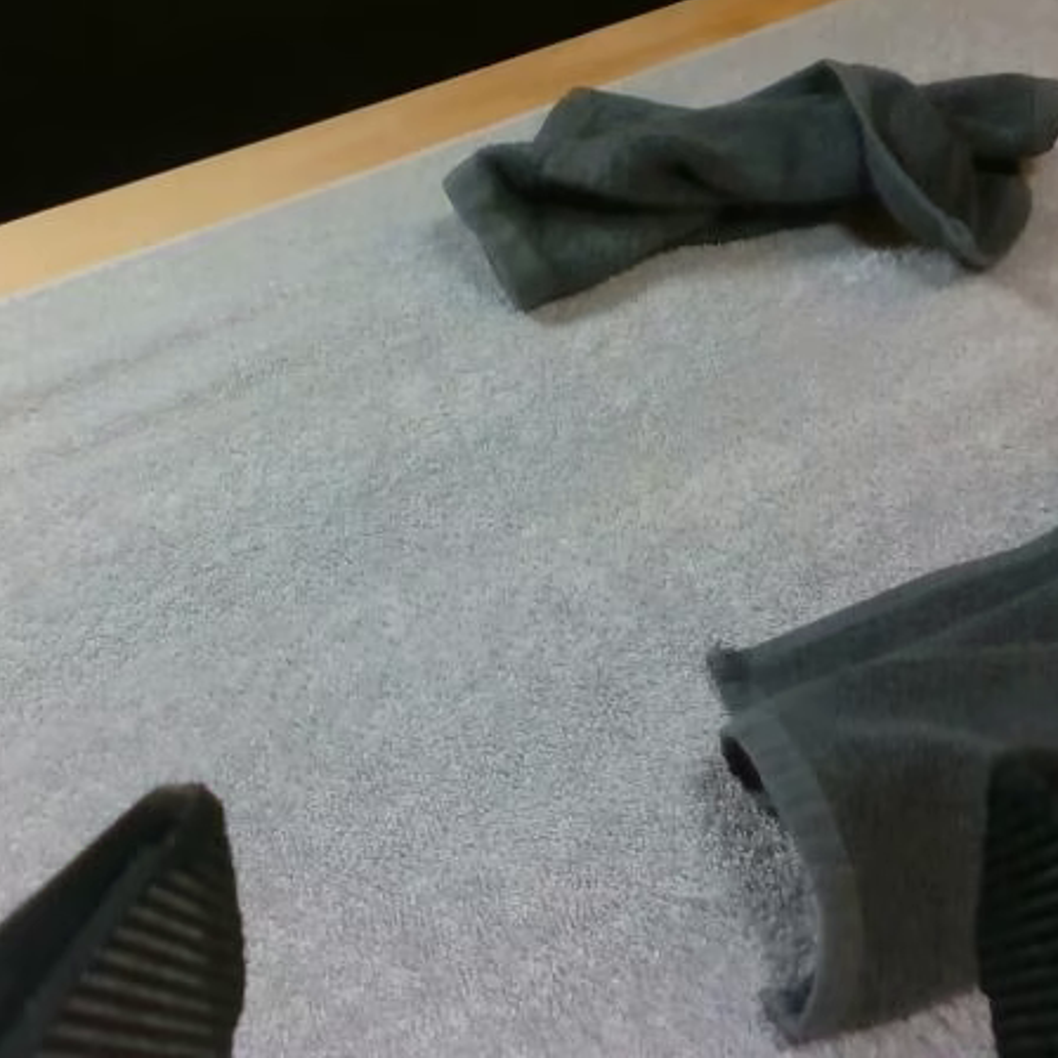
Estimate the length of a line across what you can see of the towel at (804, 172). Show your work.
Actual size ~ 26.3 cm
Edge pixels: (453, 206), (1046, 150)
Size in pixels = sqrt((1046 - 453)**2 + (206 - 150)**2) = 596 px
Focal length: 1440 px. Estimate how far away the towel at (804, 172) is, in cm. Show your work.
Distance = focal length * actual size / size in pixels = 1440 * 26.3 / 596 = 63.5 cm
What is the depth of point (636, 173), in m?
0.59
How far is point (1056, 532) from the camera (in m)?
0.49
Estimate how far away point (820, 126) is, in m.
0.60
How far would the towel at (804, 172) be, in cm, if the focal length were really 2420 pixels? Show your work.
Distance = focal length * actual size / size in pixels = 2420 * 26.3 / 596 = 106.8 cm
